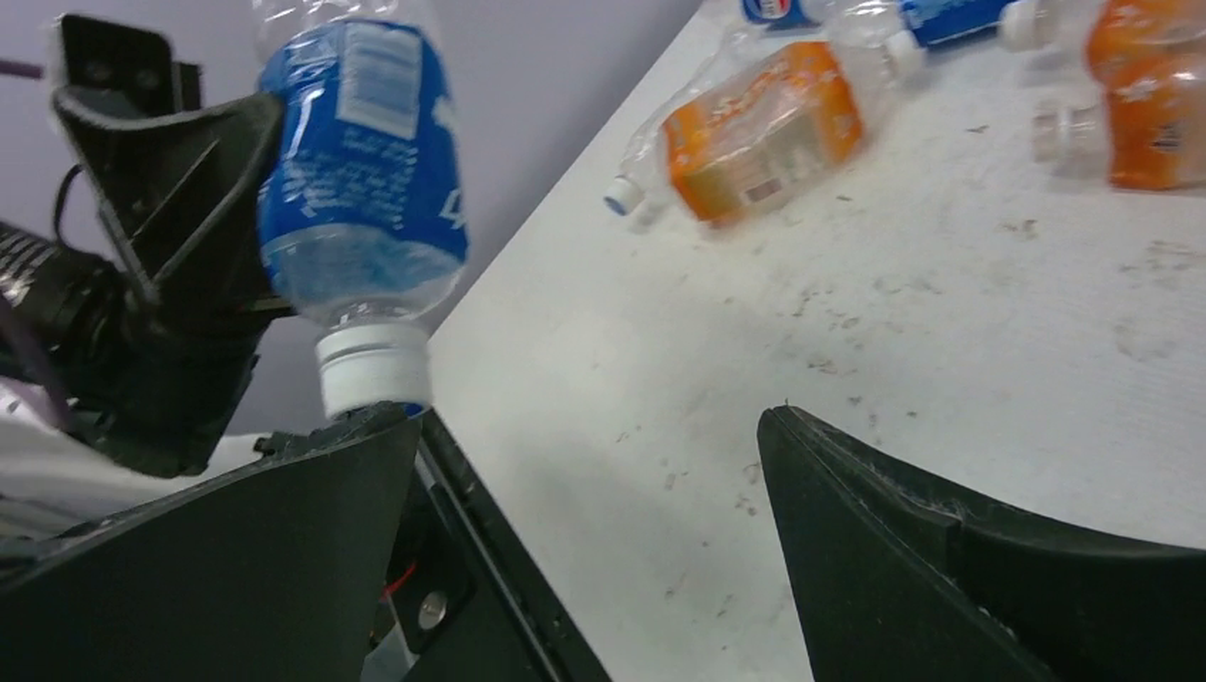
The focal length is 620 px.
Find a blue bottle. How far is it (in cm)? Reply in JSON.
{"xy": [361, 219], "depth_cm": 17.1}
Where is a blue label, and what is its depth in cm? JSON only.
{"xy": [366, 166], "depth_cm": 17.4}
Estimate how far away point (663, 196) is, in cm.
57.6
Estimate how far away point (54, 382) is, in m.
0.274
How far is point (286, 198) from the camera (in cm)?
16.7
